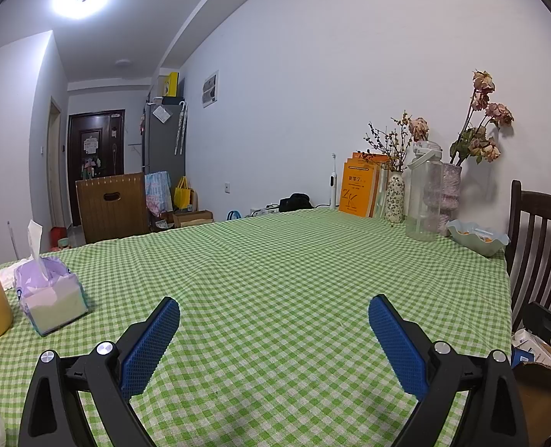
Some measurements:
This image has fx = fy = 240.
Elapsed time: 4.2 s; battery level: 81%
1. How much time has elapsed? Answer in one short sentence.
The elapsed time is 4.2 s.
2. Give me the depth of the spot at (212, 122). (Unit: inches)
The camera is 84.2 inches from the spot at (212, 122).
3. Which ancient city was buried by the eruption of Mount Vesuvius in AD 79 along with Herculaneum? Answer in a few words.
Pompeii
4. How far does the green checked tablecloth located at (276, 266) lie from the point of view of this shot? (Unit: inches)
I'd estimate 17.0 inches.
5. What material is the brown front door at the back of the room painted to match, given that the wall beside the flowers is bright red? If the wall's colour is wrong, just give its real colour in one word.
White
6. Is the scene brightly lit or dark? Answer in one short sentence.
The scene is brightly lit.
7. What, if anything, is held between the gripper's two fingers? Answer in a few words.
Nothing, it's empty
